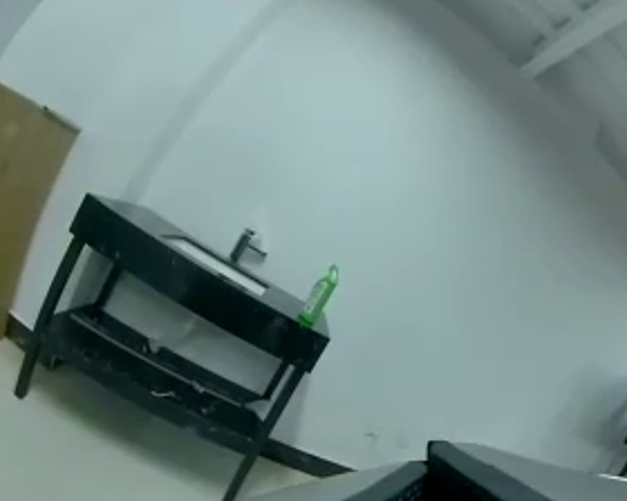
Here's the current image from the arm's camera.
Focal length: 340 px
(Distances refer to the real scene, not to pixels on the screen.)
(1) How far is the spot at [157, 327] to the spot at [388, 396]? No need to be exact. Use a full sentence.
Solution: The distance from the spot at [157, 327] to the spot at [388, 396] is 1.2 meters.
(2) Depth estimate for the spot at [610, 372], please. No need to be exact. Use a full sentence.
Solution: From where the picture was taken, the spot at [610, 372] is about 1.7 meters away.
(3) Report the depth value at the spot at [307, 287]. No need to be exact. Use a full sentence.
Solution: In this image, the depth of the spot at [307, 287] is roughly 1.6 meters.
(4) Quick sanity check: the spot at [388, 396] more than 3.3 meters out from the camera? (yes/no)
Solution: No.
(5) Distance of the spot at [536, 419] from the lens? No need to be exact. Use a full sentence.
Solution: The z-distance from the camera to the spot at [536, 419] is 1.7 meters.
(6) distance from camera to the spot at [281, 95]? No need to be exact. Use a full sentence.
Solution: The spot at [281, 95] sits 1.6 meters from the camera.
(7) Estimate how far the spot at [610, 372] lies from the spot at [281, 95] in the physical scene. No need to be exact. Use a full sentence.
Solution: The direct distance between the spot at [281, 95] and the spot at [610, 372] works out to 2.8 meters.
